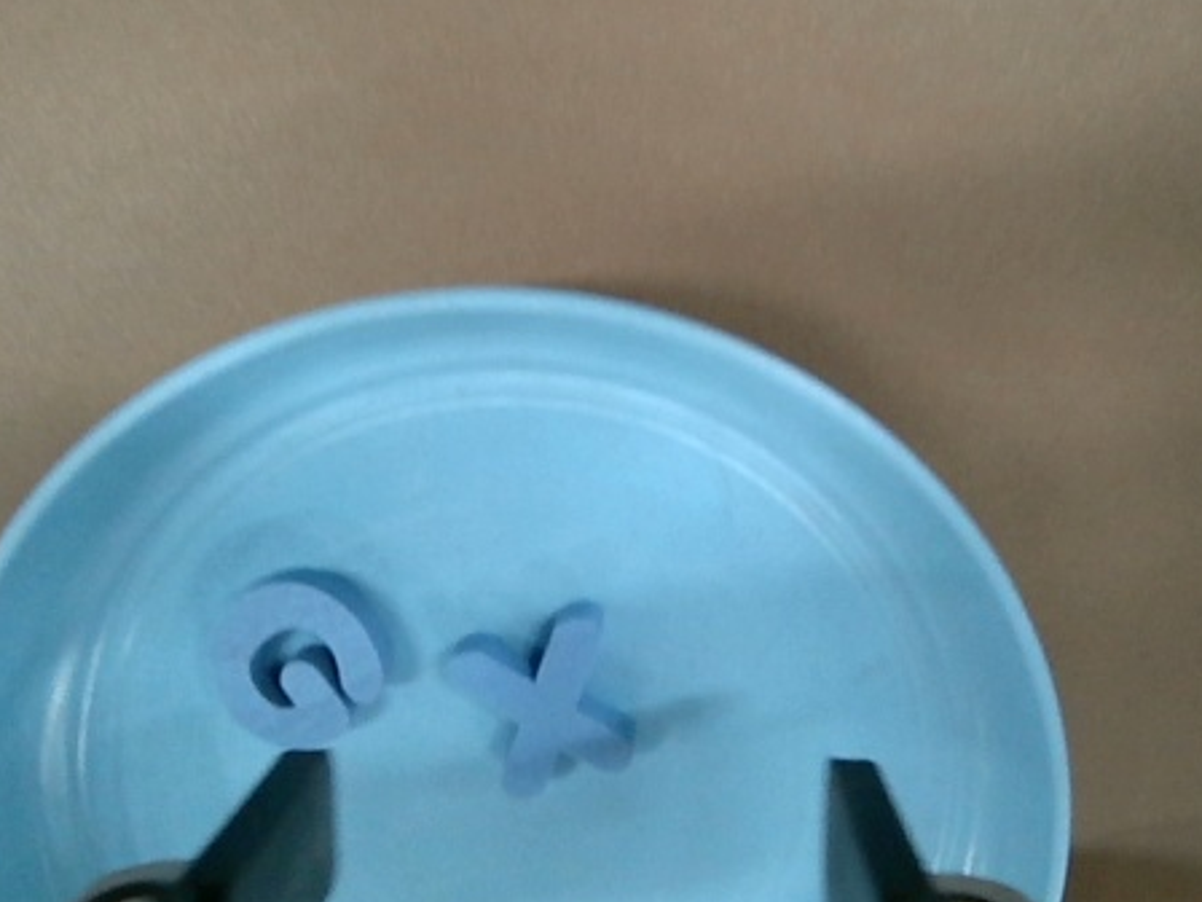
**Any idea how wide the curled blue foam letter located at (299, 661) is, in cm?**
I'd say 3.0 cm.

